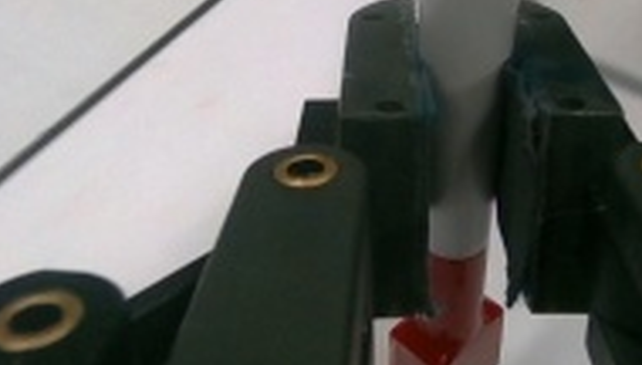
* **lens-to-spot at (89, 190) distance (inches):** 7
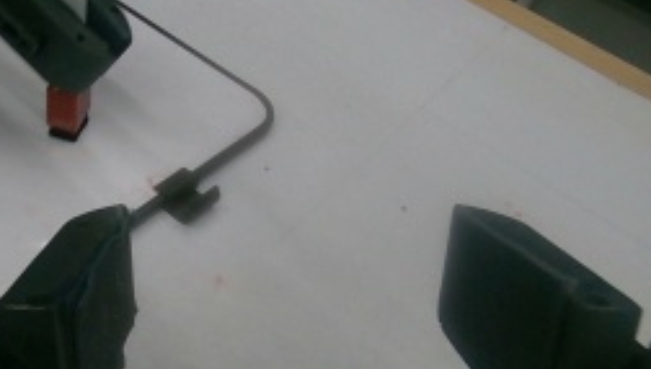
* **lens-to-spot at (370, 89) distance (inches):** 12
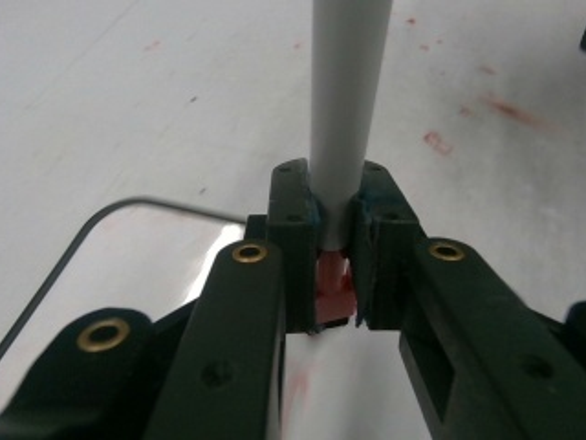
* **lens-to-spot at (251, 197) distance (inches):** 6
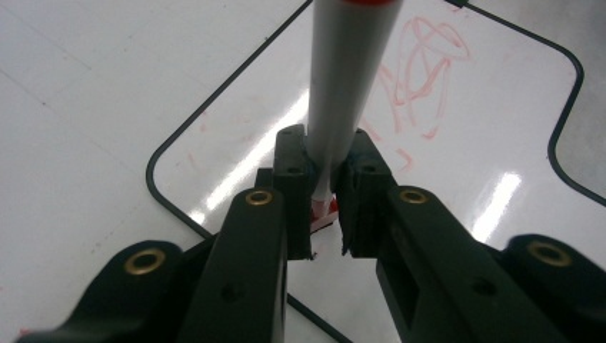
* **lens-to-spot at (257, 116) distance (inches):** 6
